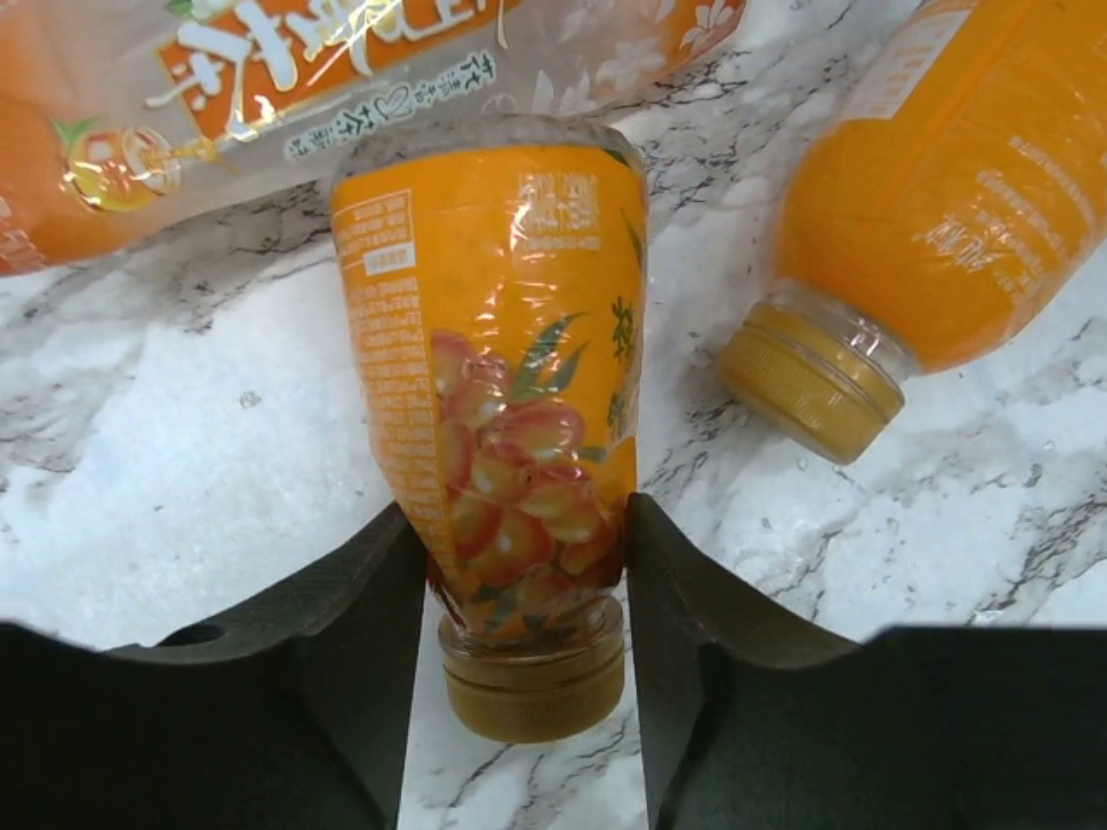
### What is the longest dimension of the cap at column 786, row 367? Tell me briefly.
Around 38 millimetres, longest side.

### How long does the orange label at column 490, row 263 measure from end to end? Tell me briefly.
About 85 millimetres.

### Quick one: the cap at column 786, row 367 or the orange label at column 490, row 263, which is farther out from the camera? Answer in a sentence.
The cap is the farther one.

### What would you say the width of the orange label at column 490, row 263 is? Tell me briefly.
Looks like 50 millimetres.

